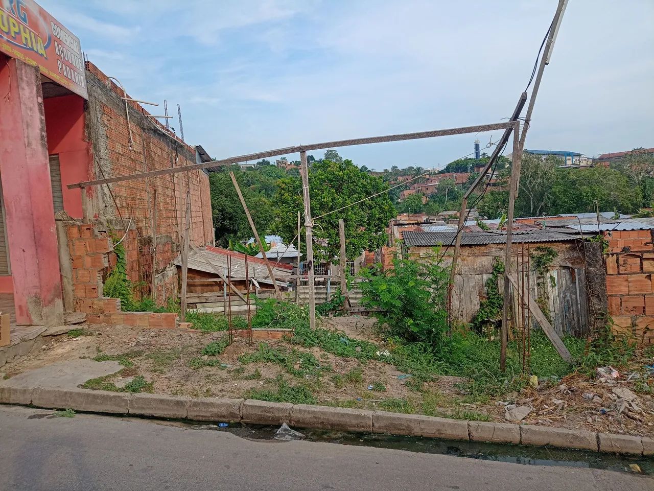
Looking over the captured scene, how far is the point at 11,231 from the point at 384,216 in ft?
60.6

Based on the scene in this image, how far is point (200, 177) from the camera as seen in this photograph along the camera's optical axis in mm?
18469

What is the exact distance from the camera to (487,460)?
12.5 ft

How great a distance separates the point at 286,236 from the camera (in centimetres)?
2277

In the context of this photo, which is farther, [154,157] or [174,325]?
[154,157]

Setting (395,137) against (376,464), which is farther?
(395,137)

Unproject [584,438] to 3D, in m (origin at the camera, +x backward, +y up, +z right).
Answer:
(-3.96, -1.87, 2.50)

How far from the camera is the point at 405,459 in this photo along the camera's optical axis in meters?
3.75

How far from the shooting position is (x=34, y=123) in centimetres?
657

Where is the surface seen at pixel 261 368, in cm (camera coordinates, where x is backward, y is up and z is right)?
(-557, -167, -89)

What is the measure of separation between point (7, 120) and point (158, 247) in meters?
4.33

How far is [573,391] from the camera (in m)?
4.71

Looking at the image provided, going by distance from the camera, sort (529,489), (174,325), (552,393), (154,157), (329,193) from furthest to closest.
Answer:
(329,193) → (154,157) → (174,325) → (552,393) → (529,489)

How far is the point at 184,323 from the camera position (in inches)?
291

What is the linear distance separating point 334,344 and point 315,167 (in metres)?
18.6

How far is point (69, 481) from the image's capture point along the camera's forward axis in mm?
3291

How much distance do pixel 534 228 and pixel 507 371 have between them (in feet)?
31.4

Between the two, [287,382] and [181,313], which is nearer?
[287,382]

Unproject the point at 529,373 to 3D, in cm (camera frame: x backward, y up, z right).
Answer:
(-523, -164, 258)

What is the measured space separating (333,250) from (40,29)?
16.4 m

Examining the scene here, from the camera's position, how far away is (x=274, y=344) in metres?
6.19

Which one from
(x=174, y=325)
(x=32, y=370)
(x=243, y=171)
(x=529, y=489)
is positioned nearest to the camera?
(x=529, y=489)

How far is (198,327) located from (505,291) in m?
5.10
